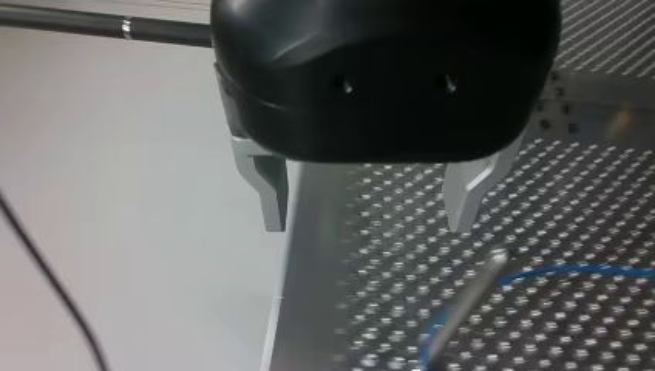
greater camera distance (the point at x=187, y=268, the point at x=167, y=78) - The point at x=167, y=78.
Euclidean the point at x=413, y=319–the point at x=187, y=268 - 18.4 centimeters.
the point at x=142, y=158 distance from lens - 45.4 centimeters.
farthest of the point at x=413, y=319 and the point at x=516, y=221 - The point at x=516, y=221.
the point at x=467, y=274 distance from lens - 39.7 centimeters.
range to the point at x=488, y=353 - 35.5 centimeters.
